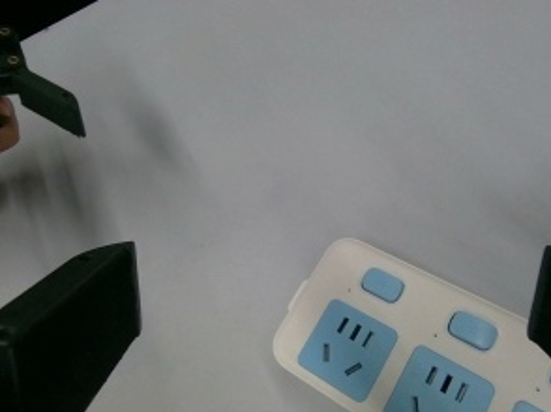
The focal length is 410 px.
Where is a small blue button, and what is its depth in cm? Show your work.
Location: (381, 285)
Opposite edges: (364, 275), (399, 293)
Size in the image = √((399 − 364)² + (293 − 275)²) = 39 px
Actual size ≈ 1.7 cm
Depth = focal length × actual size / size in the image = 410 × 1.7 / 39 = 17.9 cm
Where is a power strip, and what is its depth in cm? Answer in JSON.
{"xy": [426, 360], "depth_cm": 16.7}
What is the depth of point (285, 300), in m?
0.223
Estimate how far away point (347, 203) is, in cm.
24.0
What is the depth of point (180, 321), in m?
0.233
